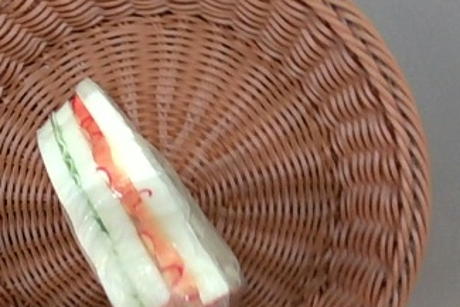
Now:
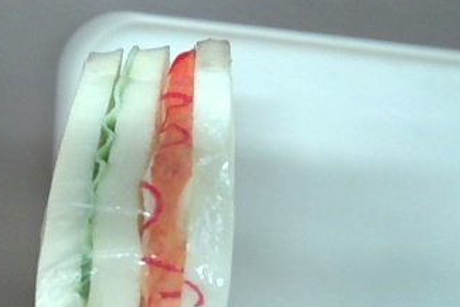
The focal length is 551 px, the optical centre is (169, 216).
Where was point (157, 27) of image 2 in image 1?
out of view
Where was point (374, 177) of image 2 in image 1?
out of view
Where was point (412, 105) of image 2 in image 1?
out of view
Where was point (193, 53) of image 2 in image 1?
out of view
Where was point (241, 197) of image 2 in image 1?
out of view
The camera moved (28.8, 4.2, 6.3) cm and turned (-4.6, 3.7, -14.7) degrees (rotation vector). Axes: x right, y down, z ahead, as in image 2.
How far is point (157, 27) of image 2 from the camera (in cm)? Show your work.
In image 1: out of view, so can't triangulate
Depth by eye ≈ 27.6 cm
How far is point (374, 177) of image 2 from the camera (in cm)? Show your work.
In image 1: out of view, so can't triangulate
Depth by eye ≈ 29.8 cm
